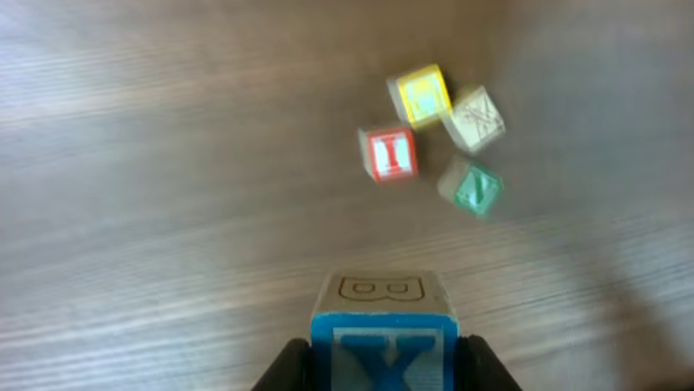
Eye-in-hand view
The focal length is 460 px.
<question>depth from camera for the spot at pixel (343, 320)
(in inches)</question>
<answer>3.4 inches</answer>
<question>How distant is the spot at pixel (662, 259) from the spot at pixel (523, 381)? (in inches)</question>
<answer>6.5 inches</answer>
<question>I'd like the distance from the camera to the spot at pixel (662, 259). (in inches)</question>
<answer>15.2 inches</answer>
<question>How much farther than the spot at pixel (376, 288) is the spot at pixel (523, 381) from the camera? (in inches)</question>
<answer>11.9 inches</answer>
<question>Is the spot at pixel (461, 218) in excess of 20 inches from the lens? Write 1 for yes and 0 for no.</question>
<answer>0</answer>
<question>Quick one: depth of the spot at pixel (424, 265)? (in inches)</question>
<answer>14.0 inches</answer>
